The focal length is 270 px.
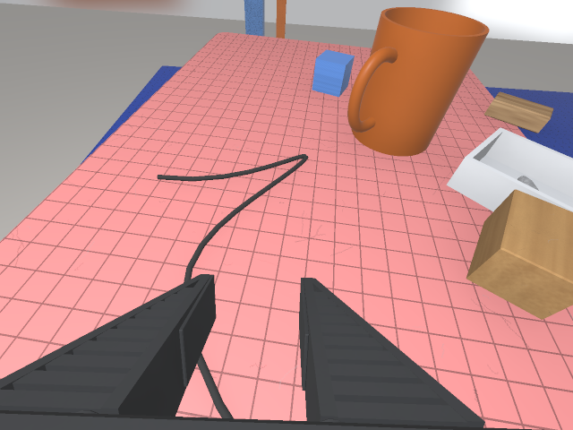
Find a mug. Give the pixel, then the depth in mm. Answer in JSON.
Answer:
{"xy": [412, 77], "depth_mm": 212}

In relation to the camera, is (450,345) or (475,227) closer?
(450,345)

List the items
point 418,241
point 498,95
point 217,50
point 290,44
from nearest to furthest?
point 418,241
point 498,95
point 217,50
point 290,44

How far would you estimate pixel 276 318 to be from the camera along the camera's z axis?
153 millimetres

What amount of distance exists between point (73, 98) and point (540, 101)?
2803 mm

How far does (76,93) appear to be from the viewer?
7.180 ft

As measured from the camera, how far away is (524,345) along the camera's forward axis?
15.1 centimetres

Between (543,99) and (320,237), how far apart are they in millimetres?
416

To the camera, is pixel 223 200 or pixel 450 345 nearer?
pixel 450 345

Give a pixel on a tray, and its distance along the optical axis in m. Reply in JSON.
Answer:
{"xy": [515, 164], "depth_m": 0.253}

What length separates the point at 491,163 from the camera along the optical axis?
26.0 centimetres

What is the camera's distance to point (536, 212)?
0.170m

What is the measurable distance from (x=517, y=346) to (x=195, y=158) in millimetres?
262

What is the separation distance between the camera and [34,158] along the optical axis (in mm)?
1640

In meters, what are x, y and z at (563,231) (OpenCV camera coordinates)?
(0.165, 0.010, 0.161)

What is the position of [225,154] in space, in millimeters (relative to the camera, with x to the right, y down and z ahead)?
(-57, -56, 250)

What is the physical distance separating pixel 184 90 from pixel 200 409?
12.87 inches

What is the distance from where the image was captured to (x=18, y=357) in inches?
5.25

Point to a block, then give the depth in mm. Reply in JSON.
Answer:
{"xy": [526, 254], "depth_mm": 148}

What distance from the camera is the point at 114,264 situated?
170 mm
